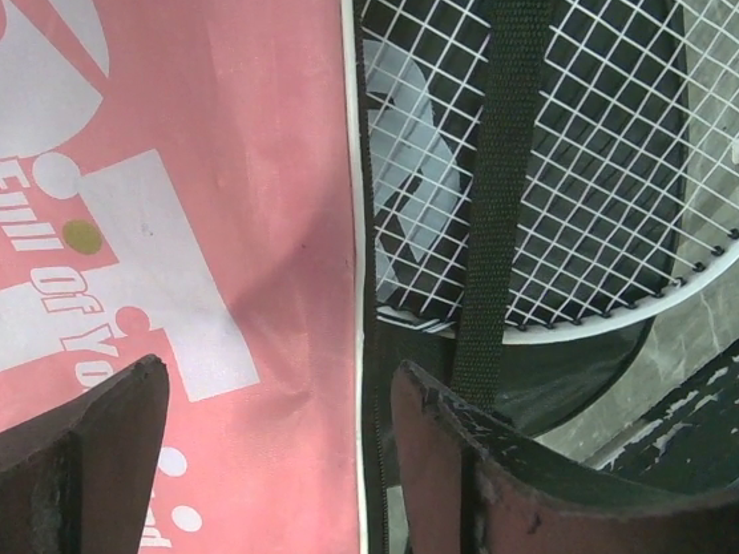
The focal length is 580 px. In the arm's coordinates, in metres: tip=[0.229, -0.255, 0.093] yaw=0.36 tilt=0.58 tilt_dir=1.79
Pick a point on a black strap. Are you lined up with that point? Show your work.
Black strap: at (520, 17)
Going straight down, the gripper lands at: (272, 321)
Offset right in the image ~ 0.085 m
Offset up in the image ~ 0.094 m
Image right, in the arm's axes = (cos(yaw), sin(yaw)) = (cos(0.36), sin(0.36)) = (0.936, 0.352)
Image up, in the arm's axes = (-sin(yaw), cos(yaw)) = (-0.352, 0.936)
Move = offset right * image right + offset up * image up = 0.085 * (0.936, 0.352) + 0.094 * (-0.352, 0.936) = (0.046, 0.118) m
Goal = tip + move = (0.229, -0.255) + (0.046, 0.118) = (0.275, -0.137) m
Length of the move = sqrt(0.046**2 + 0.118**2) = 0.127 m
Lined up (within 0.02 m)? 0.127 >= 0.02, so no
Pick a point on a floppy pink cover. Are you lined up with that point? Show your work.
Floppy pink cover: at (51, 146)
Going straight down, the gripper lands at: (272, 321)
Offset right in the image ~ -0.062 m
Offset up in the image ~ 0.053 m
Image right, in the arm's axes = (cos(yaw), sin(yaw)) = (cos(0.36), sin(0.36)) = (0.936, 0.352)
Image up, in the arm's axes = (-sin(yaw), cos(yaw)) = (-0.352, 0.936)
Move = offset right * image right + offset up * image up = -0.062 * (0.936, 0.352) + 0.053 * (-0.352, 0.936) = (-0.077, 0.028) m
Goal = tip + move = (0.229, -0.255) + (-0.077, 0.028) = (0.152, -0.227) m
Length of the move = sqrt((-0.077)**2 + 0.028**2) = 0.082 m
Lined up (within 0.02 m)? 0.082 >= 0.02, so no
